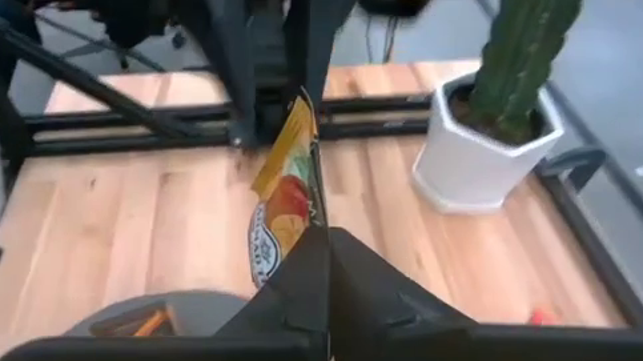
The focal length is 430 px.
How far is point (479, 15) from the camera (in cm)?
256.1
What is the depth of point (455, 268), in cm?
50.8
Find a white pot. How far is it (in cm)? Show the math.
Position in the image: (469, 169)
Edges: (428, 132), (537, 163)
Size in the image = √((537 − 428)² + (163 − 132)²) = 113 px
Real size ≈ 12.3 cm
Depth = focal length × real size ÷ size in the image = 430 × 12.3 ÷ 113 = 46.8 cm
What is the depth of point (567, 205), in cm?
55.4
